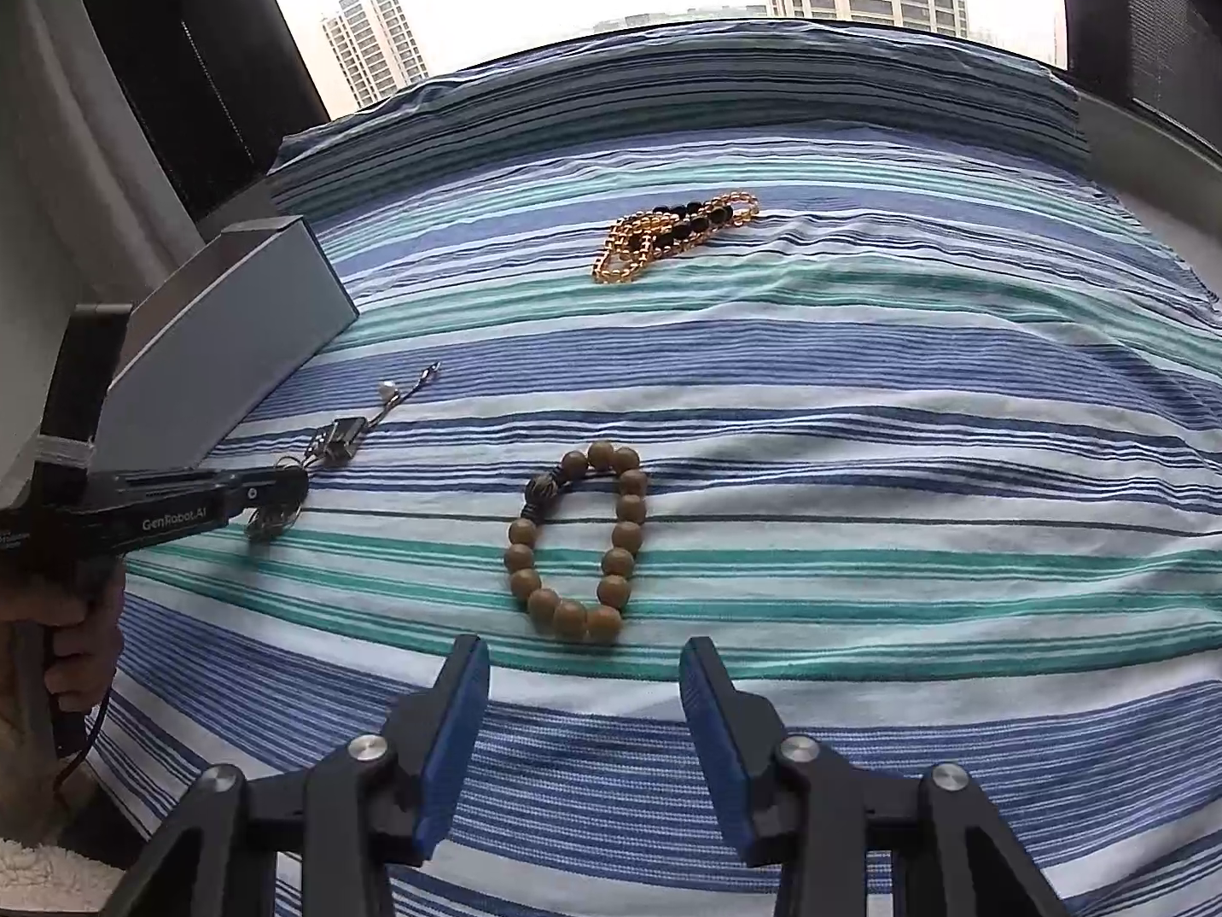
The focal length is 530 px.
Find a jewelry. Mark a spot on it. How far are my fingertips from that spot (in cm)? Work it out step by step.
Where the fingertips would meet: at (587, 652), depth ≈ 12.9 cm
Jewelry: at (573, 624), depth ≈ 17.0 cm
Forward = object depth - fingertip depth = 17.0 - 12.9 = 4.1 cm
Right of the fingertips ≈ -0.4 cm
Down from the fingertips ≈ 0.2 cm
Straight-line distance = √(forward² + right² + down²) = √(4.1² + (-0.4)² + 0.2²) = 4.1 cm
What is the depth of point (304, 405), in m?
0.315
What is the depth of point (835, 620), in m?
0.153
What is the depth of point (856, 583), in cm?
15.8
